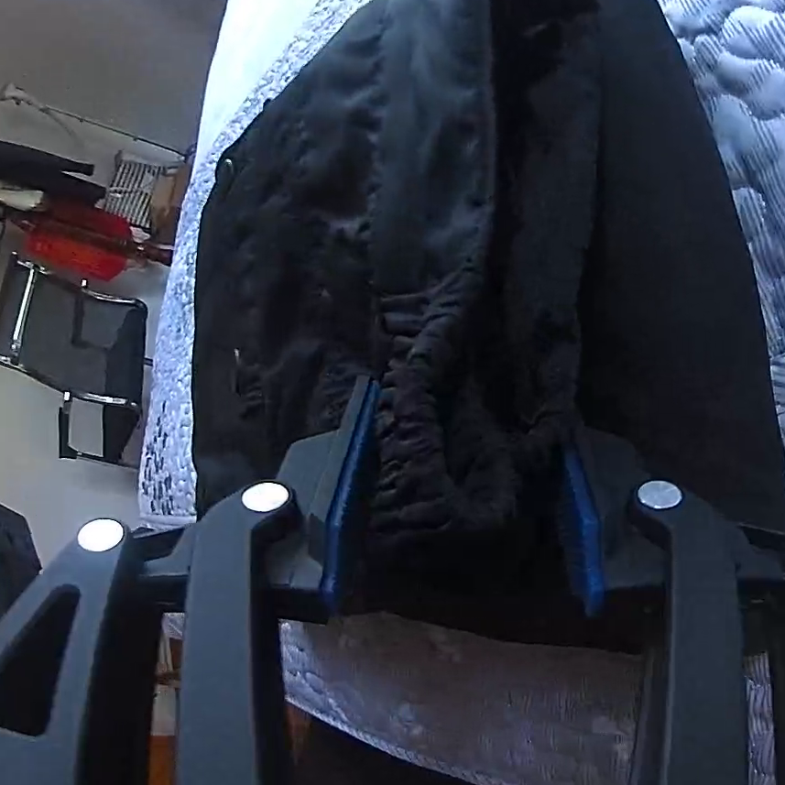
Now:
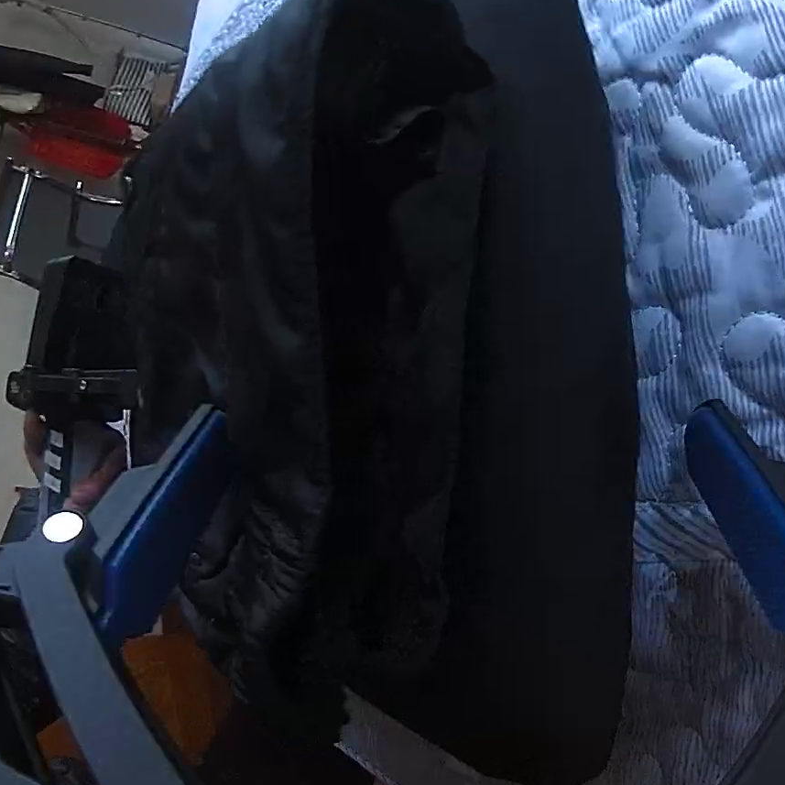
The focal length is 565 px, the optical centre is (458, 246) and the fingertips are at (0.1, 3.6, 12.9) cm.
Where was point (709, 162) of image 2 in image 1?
[757, 75]
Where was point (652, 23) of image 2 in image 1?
out of view
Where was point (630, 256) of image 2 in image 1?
[717, 145]
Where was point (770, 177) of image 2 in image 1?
out of view
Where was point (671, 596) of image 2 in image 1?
out of view
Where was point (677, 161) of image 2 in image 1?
[732, 82]
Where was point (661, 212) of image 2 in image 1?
[728, 120]
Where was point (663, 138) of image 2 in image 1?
[718, 69]
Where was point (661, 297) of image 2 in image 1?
[743, 178]
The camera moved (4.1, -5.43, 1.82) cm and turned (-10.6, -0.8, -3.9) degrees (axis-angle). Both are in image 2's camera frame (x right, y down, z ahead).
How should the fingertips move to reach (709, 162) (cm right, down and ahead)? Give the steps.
Same point in image 1: (757, 75)
Lens distortion: too large to triangulate
Depth by eye ≈ 12.2 cm
Right of the camera ≈ 5.9 cm
Down from the camera ≈ -2.0 cm
Offset = (right, down, depth) - fingertips = (5.9, -2.0, 12.2) - (0.1, 3.6, 12.9) = (5.8, -5.6, -0.7) cm
Would closing now pinch that exact spot? no
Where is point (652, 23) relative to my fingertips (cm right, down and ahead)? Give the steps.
Same point in image 1: out of view, so can't triangulate
Depth by eye ≈ 13.7 cm
Right of the camera ≈ 5.2 cm
Down from the camera ≈ -6.0 cm
Offset = (right, down, depth) - fingertips = (5.2, -6.0, 13.7) - (0.1, 3.6, 12.9) = (5.1, -9.6, 0.8) cm
Would closing now pinch that exact spot? no
